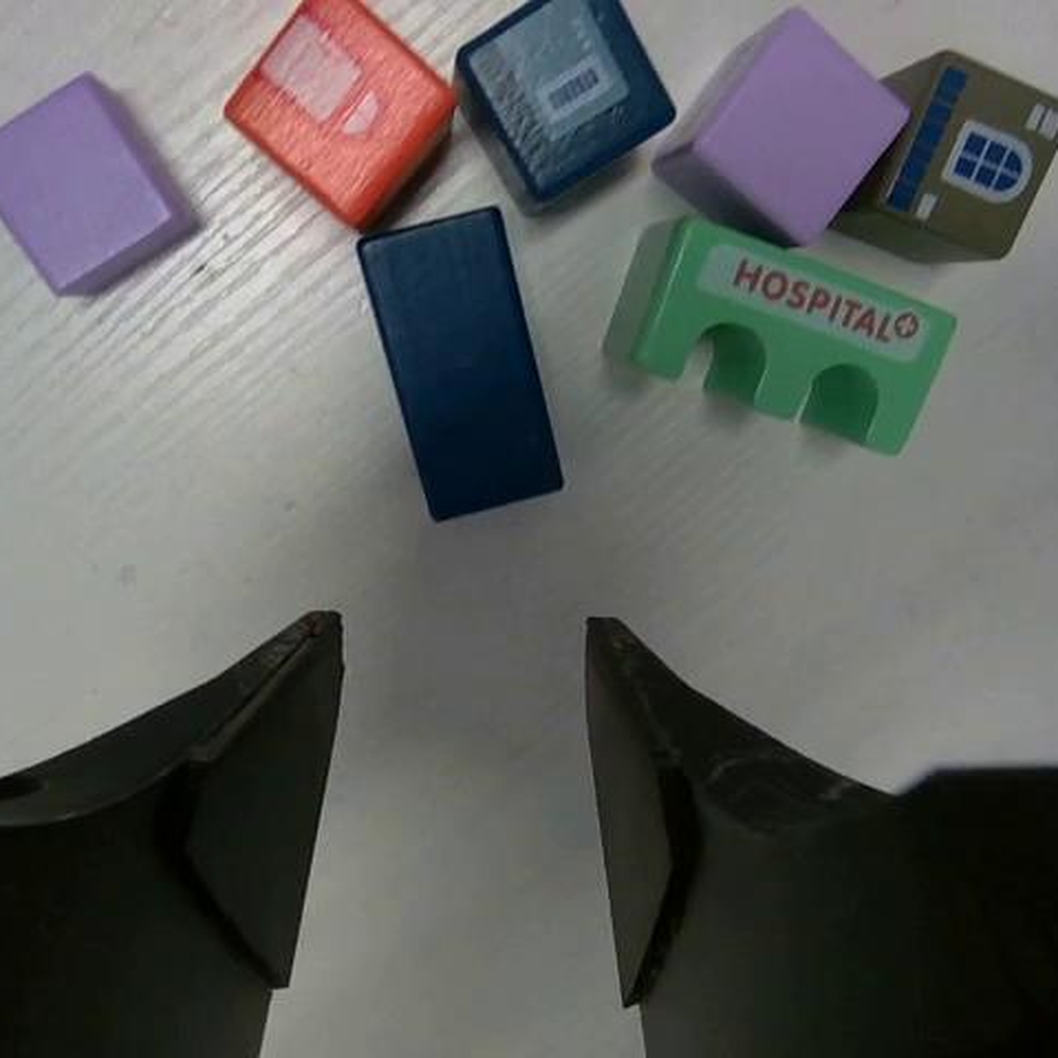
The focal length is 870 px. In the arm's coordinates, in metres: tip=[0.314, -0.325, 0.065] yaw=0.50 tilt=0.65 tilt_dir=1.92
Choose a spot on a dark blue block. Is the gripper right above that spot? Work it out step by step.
Dark blue block: at (441, 276)
Spot straight below the gripper: (443, 552)
Error right in the picture ≈ 0.000 m
Error up in the picture ≈ 0.060 m
Picture right, in the arm's axes = (cos(yaw), sin(yaw)) = (cos(0.50), sin(0.50)) = (0.878, 0.479)
Picture up, in the arm's axes = (-sin(yaw), cos(yaw)) = (-0.479, 0.878)
Move = error right · picture right + error up · picture up = 0.000 · (0.878, 0.479) + 0.060 · (-0.479, 0.878) = (-0.029, 0.053) m
Target = tip + move = (0.314, -0.325) + (-0.029, 0.053) = (0.285, -0.272) m
Distance to move = √((-0.029)² + 0.053²) = 0.060 m
Lined up (within 0.02 m)? 0.060 ≥ 0.02, so no
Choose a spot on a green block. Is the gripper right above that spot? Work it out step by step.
Green block: at (823, 347)
Spot straight below the gripper: (443, 552)
Error right in the picture ≈ 0.072 m
Error up in the picture ≈ 0.047 m
Picture right, in the arm's axes = (cos(yaw), sin(yaw)) = (cos(0.50), sin(0.50)) = (0.878, 0.479)
Picture up, in the arm's axes = (-sin(yaw), cos(yaw)) = (-0.479, 0.878)
Move = error right · picture right + error up · picture up = 0.072 · (0.878, 0.479) + 0.047 · (-0.479, 0.878) = (0.041, 0.076) m
Target = tip + move = (0.314, -0.325) + (0.041, 0.076) = (0.355, -0.249) m
Distance to move = √(0.041² + 0.076²) = 0.086 m
Lined up (within 0.02 m)? 0.086 ≥ 0.02, so no
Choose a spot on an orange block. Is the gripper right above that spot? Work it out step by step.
Orange block: at (342, 104)
Spot straight below the gripper: (443, 552)
Error right in the picture ≈ -0.018 m
Error up in the picture ≈ 0.088 m
Picture right, in the arm's axes = (cos(yaw), sin(yaw)) = (cos(0.50), sin(0.50)) = (0.878, 0.479)
Picture up, in the arm's axes = (-sin(yaw), cos(yaw)) = (-0.479, 0.878)
Move = error right · picture right + error up · picture up = -0.018 · (0.878, 0.479) + 0.088 · (-0.479, 0.878) = (-0.058, 0.069) m
Target = tip + move = (0.314, -0.325) + (-0.058, 0.069) = (0.256, -0.256) m
Distance to move = √((-0.058)² + 0.069²) = 0.090 m
Lined up (within 0.02 m)? 0.090 ≥ 0.02, so no
